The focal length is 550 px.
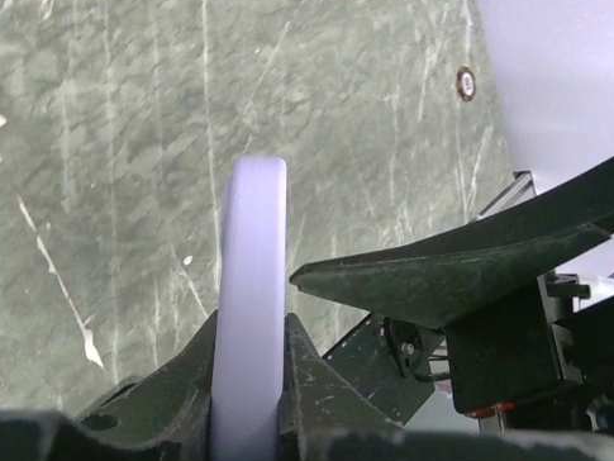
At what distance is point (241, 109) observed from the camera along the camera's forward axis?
41.0 cm

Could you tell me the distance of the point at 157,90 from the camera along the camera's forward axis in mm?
359

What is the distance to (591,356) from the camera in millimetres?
194

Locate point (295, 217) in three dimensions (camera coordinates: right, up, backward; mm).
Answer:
(-10, 10, -447)

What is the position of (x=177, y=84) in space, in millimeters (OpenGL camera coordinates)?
(-88, 99, -371)

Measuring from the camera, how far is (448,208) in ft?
2.040

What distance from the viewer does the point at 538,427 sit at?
201mm

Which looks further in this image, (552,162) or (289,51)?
(552,162)

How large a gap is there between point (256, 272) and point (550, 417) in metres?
0.149

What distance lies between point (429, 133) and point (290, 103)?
21.0cm

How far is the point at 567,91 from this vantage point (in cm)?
69.6

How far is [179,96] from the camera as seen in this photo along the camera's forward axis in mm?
371

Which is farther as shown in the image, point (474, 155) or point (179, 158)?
point (474, 155)

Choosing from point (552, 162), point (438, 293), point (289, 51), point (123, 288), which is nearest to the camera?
point (438, 293)

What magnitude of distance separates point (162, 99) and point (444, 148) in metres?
0.357

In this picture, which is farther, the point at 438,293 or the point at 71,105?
the point at 71,105

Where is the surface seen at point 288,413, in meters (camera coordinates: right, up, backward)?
(-0.003, -0.029, -0.084)

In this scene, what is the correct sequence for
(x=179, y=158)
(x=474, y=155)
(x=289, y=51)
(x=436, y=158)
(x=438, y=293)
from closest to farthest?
(x=438, y=293) → (x=179, y=158) → (x=289, y=51) → (x=436, y=158) → (x=474, y=155)

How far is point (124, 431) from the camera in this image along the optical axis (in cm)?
6.9

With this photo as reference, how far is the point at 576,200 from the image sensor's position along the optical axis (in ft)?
0.612

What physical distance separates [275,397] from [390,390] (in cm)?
45.9

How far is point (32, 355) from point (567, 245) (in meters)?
0.272
